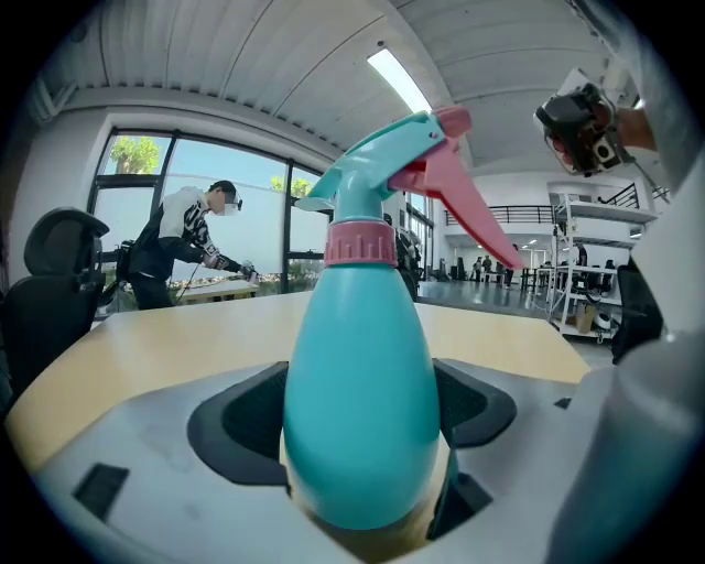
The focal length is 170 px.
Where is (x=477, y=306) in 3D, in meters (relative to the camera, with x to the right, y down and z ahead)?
(2.233, 0.484, 2.664)

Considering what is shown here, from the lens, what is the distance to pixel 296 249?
2.58 m

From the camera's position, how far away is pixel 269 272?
2320mm

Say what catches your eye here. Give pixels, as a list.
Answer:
- bottle (358, 409)

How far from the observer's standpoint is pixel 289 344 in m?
0.31

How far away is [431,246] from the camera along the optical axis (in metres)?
6.28

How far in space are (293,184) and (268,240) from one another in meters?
1.03

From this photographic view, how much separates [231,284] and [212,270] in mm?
831

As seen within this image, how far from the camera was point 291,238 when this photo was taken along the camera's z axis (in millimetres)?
2488

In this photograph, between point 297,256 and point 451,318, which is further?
point 297,256

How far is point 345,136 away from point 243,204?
6.028ft

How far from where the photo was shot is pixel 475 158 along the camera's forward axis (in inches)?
85.27

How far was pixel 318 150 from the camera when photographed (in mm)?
2196

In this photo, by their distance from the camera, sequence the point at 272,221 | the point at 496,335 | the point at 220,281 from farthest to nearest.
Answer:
the point at 272,221, the point at 220,281, the point at 496,335

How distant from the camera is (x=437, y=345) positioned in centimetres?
30.7

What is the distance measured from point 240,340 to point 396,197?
15.414 feet

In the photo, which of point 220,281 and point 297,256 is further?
point 297,256

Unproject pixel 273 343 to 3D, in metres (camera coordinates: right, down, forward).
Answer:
(-0.170, 0.129, 0.309)
